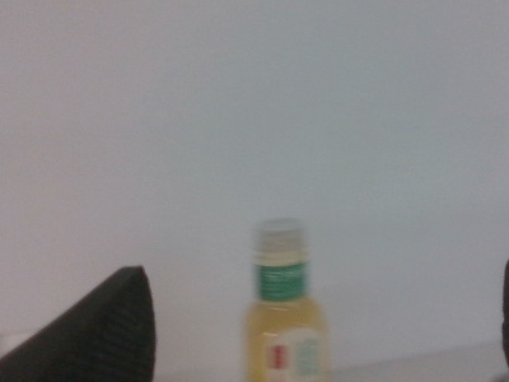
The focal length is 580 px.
Q1. how far ahead of the gripper tips is the bottle seen at (x=286, y=355) along its axis
Use centimetres. Roughly is fine. Leave out the unit.
A1. 26

Q2. Relative to my gripper, is the bottle seen at (x=286, y=355) on the left or the right?
A2. left

Q3. In the wrist-mounted camera's frame, is an up or a down shift needed to point at the bottle seen at (x=286, y=355)?
A3. down

